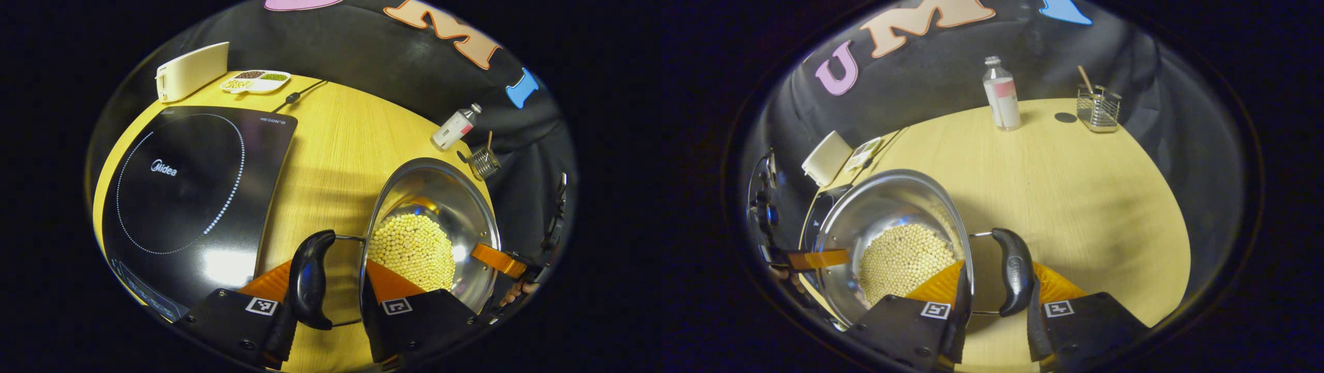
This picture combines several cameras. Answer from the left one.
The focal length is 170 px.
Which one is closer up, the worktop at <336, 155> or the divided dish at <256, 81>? The worktop
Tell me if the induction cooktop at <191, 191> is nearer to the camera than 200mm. Yes
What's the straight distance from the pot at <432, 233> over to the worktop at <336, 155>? About 189mm
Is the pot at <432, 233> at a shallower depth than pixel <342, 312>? No
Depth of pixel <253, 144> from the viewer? About 154mm
